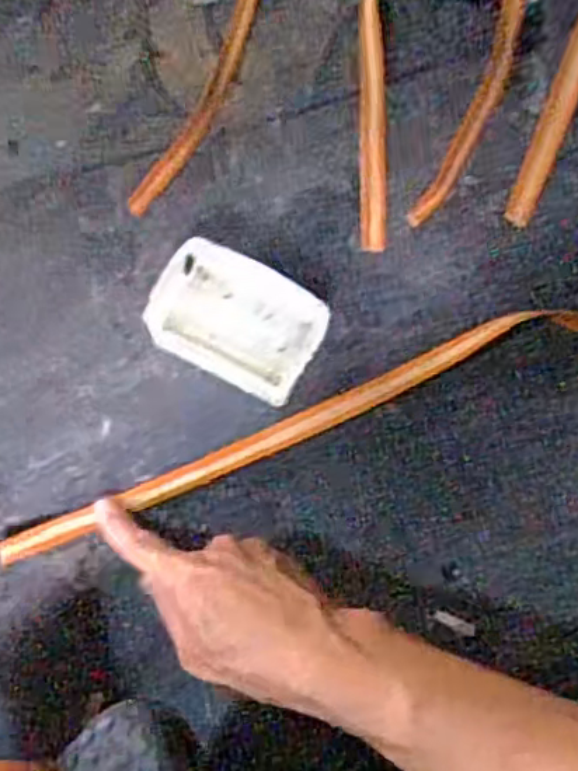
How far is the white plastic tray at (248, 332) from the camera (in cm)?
49.3
